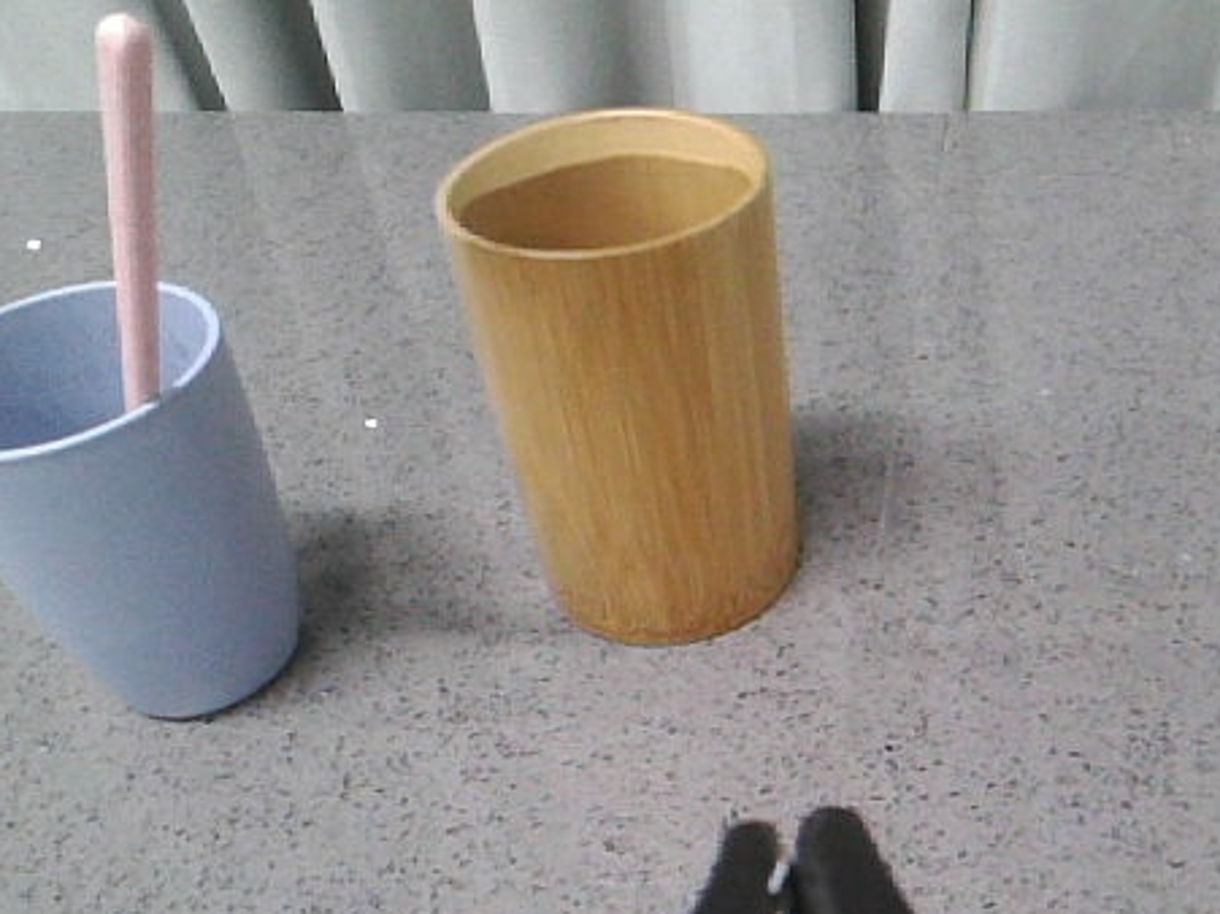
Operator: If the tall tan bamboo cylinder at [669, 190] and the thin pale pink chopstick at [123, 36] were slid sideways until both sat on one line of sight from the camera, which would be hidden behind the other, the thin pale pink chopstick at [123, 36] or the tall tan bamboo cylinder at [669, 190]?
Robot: the tall tan bamboo cylinder
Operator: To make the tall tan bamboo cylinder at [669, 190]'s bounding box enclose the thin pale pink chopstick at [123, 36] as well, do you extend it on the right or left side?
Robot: left
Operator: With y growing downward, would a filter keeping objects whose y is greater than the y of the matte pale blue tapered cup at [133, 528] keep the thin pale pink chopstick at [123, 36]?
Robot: no
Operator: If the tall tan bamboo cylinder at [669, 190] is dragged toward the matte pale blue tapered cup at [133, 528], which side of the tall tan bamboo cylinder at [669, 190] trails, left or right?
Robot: right
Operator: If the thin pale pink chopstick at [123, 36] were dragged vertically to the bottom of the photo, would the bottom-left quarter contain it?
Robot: yes
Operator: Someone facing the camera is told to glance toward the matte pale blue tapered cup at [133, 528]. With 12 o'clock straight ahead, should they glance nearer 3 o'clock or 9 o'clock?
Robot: 3 o'clock
